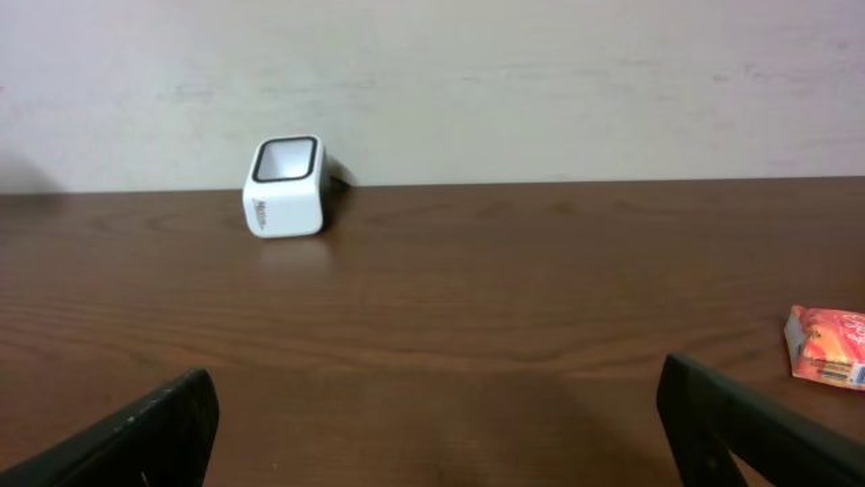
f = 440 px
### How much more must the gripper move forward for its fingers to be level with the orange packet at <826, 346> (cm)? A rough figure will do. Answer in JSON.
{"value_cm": 16}

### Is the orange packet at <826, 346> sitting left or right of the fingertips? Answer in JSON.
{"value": "right"}

